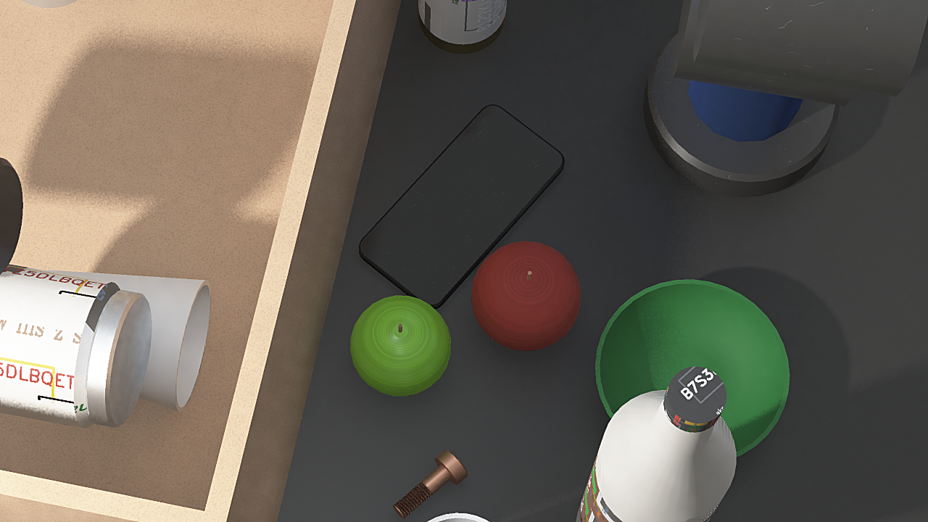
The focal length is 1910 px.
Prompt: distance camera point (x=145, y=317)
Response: 1.17 metres

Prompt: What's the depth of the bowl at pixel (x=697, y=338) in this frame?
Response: 1.29 metres

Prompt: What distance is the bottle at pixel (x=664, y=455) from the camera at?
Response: 1.02 metres

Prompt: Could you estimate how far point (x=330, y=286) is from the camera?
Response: 1.28 metres

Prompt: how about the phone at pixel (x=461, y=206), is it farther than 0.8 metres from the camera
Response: yep

